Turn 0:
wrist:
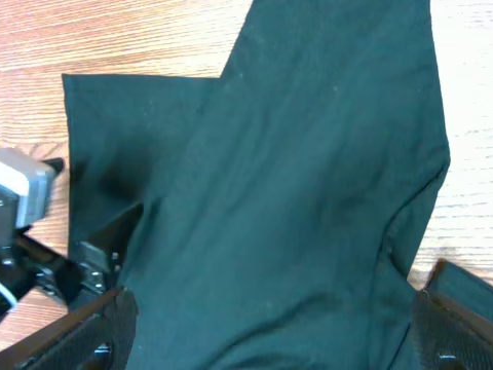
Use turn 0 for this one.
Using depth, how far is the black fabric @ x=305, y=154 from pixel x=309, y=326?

Approx. 16.7 centimeters

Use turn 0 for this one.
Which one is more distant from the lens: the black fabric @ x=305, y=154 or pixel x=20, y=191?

The black fabric @ x=305, y=154

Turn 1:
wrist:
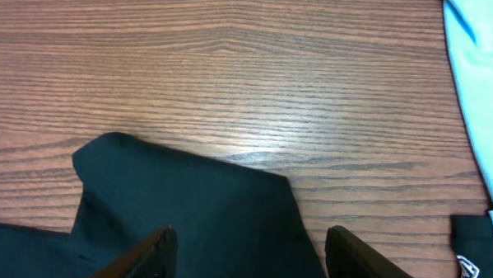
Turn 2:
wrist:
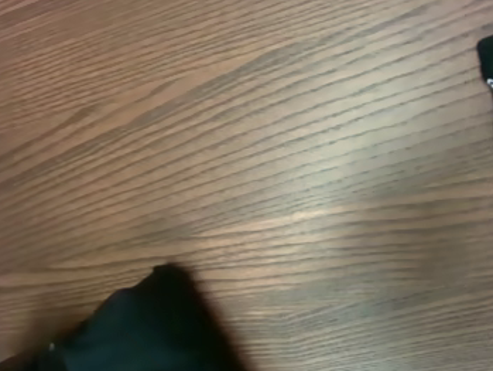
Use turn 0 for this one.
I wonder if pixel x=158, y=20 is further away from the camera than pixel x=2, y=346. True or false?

False

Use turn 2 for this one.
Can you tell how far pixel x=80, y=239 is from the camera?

Approx. 39.2 centimeters

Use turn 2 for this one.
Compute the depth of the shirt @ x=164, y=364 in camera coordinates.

Approx. 34.2 centimeters

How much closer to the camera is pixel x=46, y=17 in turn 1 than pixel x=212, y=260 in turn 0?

10.2 centimeters

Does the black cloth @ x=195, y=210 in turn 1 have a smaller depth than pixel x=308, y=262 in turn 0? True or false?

True

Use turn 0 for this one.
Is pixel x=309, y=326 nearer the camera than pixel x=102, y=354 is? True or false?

False

